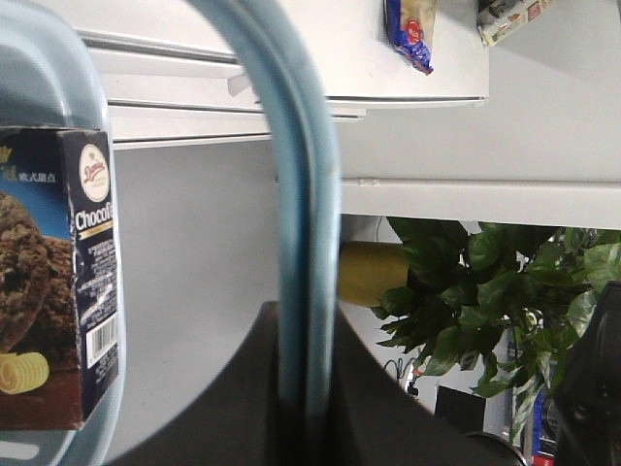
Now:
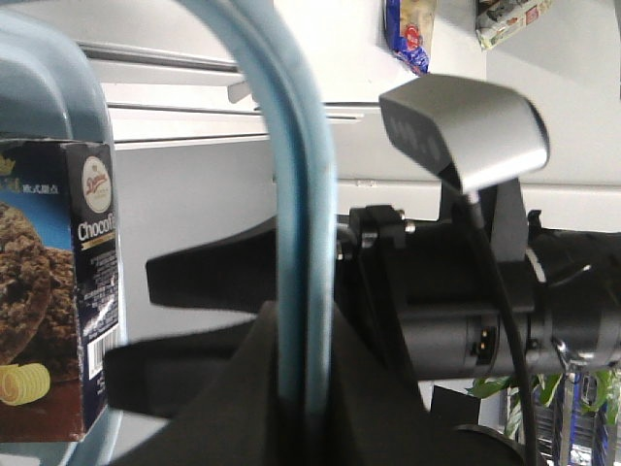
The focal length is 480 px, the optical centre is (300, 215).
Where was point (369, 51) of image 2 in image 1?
[369, 46]
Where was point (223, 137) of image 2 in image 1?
[225, 136]
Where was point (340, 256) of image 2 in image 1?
hidden
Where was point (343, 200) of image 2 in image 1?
[345, 199]
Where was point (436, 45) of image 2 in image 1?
[437, 40]
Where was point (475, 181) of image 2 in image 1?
moved
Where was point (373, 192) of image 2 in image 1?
[376, 191]
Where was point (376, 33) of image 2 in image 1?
[377, 27]
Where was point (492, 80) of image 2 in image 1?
[495, 76]
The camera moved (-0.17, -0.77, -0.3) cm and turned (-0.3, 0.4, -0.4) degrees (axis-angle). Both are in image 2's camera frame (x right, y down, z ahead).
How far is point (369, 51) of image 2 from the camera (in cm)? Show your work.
In image 1: (369, 46)
Lens distortion: small
With the camera's turn undone = (369, 46) rotated by (0.3, -0.4, 0.4) degrees = (367, 44)
Disparity in y = 44 - 51 = -7 px, too small to triangulate
Estimated depth ≈ 53.7 cm
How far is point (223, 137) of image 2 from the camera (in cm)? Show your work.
In image 1: (225, 136)
Lens distortion: small
With the camera's turn undone = (225, 136) rotated by (0.3, -0.4, 0.4) degrees = (222, 133)
Disparity in y = 133 - 137 = -4 px, too small to triangulate
Estimated depth ≈ 113.1 cm
